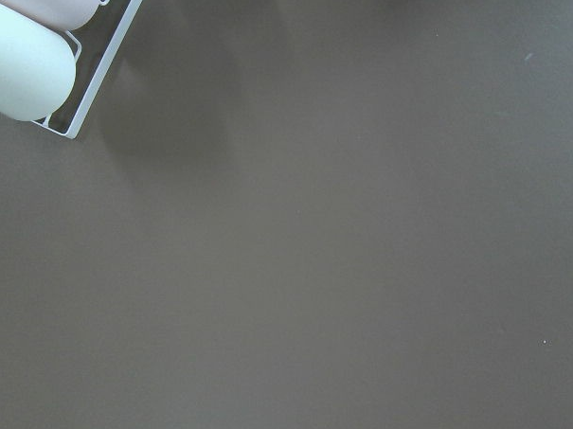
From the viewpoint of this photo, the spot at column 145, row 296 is 40.8 centimetres away.
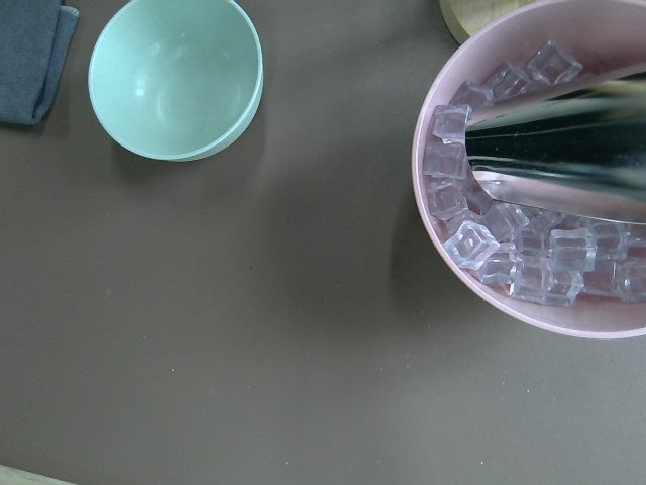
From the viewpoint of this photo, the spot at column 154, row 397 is 37.6 centimetres away.
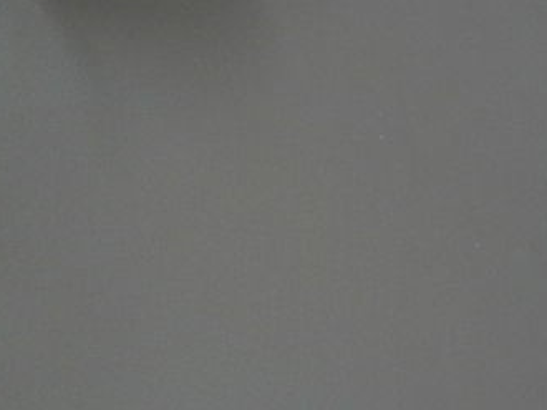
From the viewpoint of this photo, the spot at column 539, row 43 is 36.9 centimetres away.
